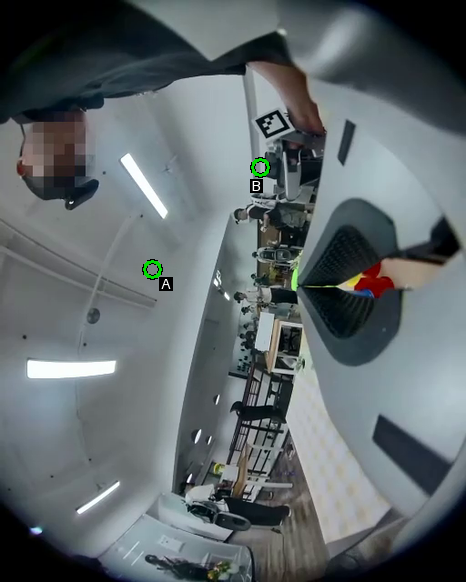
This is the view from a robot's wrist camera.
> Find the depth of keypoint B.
2.35m.
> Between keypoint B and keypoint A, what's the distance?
3.31m.
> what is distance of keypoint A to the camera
2.91m.
